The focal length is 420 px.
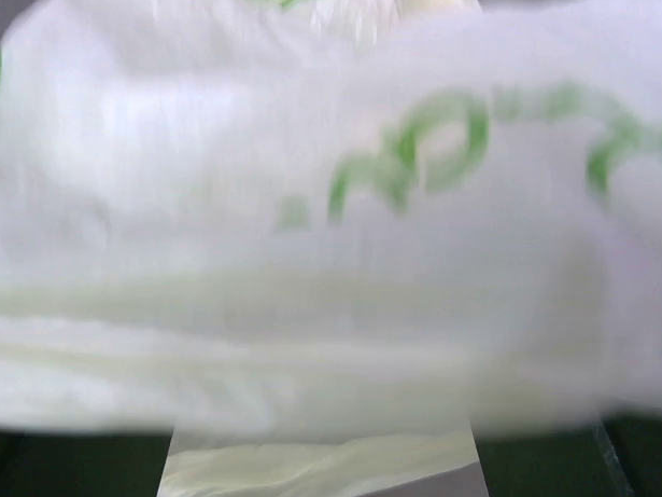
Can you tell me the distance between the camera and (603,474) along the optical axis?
0.07 metres

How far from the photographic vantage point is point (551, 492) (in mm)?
82

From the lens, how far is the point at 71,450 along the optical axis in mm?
76

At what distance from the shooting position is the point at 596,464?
68mm

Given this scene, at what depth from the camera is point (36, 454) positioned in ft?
0.22

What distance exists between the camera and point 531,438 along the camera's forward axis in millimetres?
90

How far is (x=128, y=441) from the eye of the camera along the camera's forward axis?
0.10m

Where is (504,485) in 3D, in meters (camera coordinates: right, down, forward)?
(0.044, 0.060, 0.103)

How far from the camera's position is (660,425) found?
5.5cm

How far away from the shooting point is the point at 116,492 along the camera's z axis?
92mm
